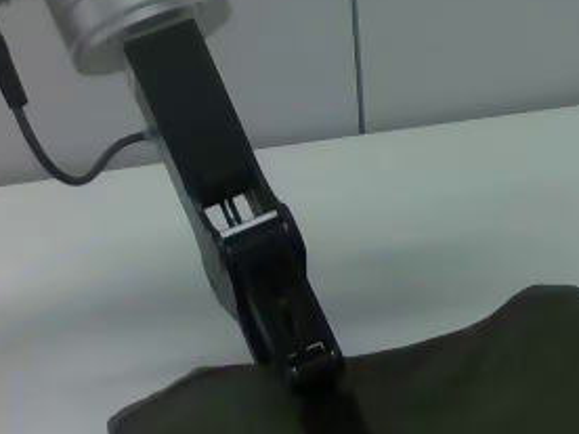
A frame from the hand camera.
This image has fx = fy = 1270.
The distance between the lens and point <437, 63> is 81 cm.
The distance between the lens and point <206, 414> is 48 cm.
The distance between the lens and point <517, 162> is 73 cm.
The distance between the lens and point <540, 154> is 74 cm.
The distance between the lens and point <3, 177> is 77 cm.
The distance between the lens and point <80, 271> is 64 cm.
